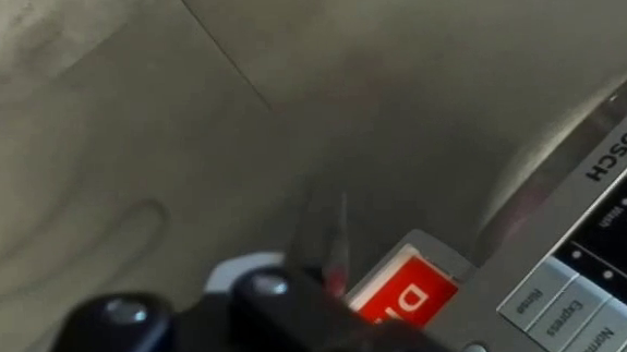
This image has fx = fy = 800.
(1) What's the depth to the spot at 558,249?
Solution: about 30.1 centimeters
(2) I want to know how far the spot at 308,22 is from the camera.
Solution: about 63.8 centimeters
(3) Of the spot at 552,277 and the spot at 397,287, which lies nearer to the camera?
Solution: the spot at 552,277
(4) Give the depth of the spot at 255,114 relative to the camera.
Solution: about 57.1 centimeters
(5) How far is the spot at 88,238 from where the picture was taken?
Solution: about 57.1 centimeters
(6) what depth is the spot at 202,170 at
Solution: about 55.2 centimeters
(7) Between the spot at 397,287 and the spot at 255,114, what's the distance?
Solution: about 25.1 centimeters
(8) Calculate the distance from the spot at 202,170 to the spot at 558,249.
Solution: about 30.3 centimeters
